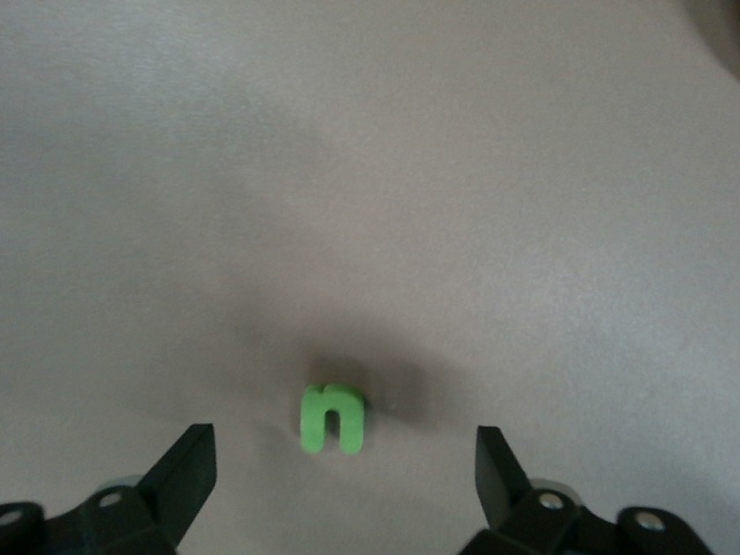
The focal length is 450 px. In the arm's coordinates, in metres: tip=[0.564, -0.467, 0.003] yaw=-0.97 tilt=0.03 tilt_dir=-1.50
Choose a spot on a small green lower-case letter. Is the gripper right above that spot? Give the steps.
Small green lower-case letter: pixel (338, 398)
Going straight down, the gripper lands at: (345, 451)
Offset right in the picture ≈ -0.002 m
Offset up in the picture ≈ 0.020 m
Picture right, in the arm's axes = (cos(yaw), sin(yaw)) = (cos(-0.97), sin(-0.97)) = (0.565, -0.825)
Picture up, in the arm's axes = (-sin(yaw), cos(yaw)) = (0.825, 0.565)
Move = offset right × picture right + offset up × picture up = -0.002 × (0.565, -0.825) + 0.020 × (0.825, 0.565) = (0.015, 0.013) m
Goal = tip + move = (0.564, -0.467) + (0.015, 0.013) = (0.579, -0.454) m
Distance to move = √(0.015² + 0.013²) = 0.01985 m
Lined up (within 0.02 m)? 0.01985 < 0.02, so yes
